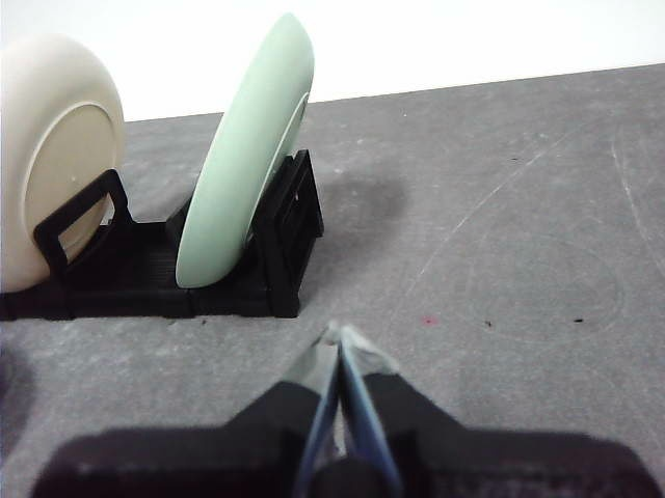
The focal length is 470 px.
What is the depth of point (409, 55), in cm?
69.3
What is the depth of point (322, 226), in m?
0.416
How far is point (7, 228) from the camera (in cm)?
30.2
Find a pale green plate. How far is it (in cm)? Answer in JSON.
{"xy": [255, 137], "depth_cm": 24.5}
